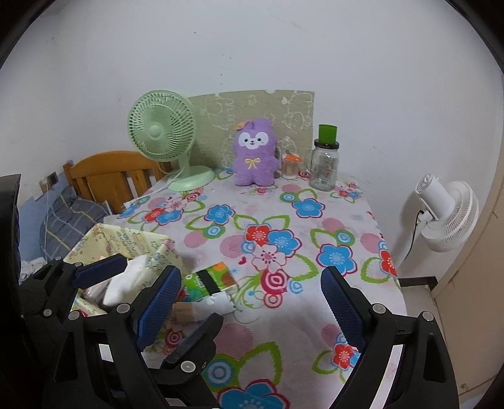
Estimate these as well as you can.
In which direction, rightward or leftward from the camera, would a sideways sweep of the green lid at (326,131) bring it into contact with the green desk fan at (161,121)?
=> leftward
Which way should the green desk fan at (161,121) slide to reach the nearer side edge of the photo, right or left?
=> left
